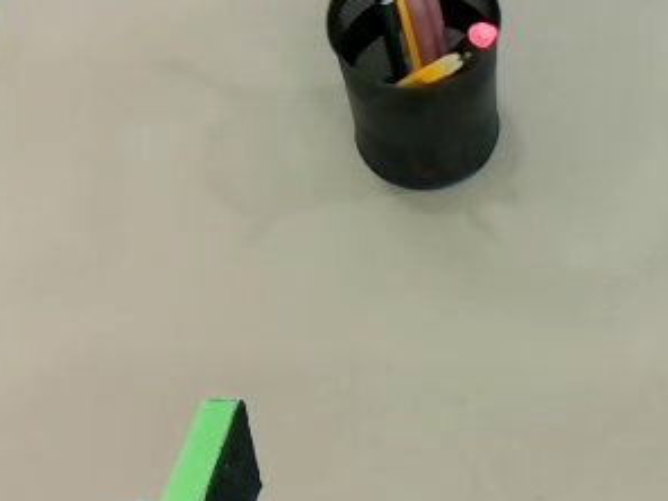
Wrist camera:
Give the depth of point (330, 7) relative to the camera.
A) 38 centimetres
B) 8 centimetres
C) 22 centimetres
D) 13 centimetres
A

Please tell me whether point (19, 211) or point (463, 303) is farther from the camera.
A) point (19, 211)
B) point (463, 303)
A

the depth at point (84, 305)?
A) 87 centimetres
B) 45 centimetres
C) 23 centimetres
B

